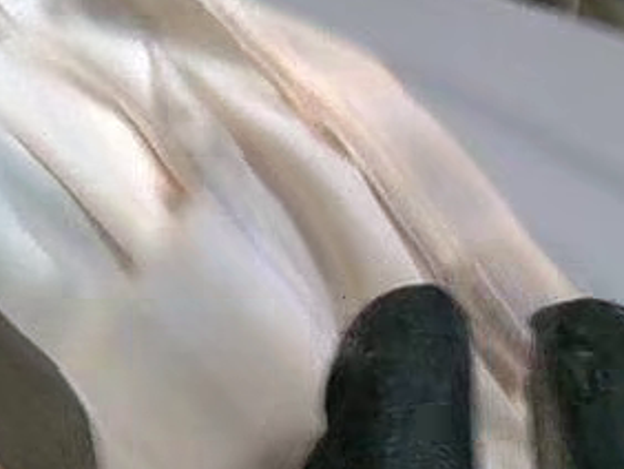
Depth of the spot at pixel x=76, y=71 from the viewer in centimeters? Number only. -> 18.2
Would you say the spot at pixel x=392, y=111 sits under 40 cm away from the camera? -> Yep.
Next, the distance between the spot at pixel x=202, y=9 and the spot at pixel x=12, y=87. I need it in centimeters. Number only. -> 8.8
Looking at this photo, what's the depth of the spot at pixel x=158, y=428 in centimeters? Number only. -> 12.9
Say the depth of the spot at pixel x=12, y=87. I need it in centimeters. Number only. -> 16.5
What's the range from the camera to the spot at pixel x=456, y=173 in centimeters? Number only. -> 20.7
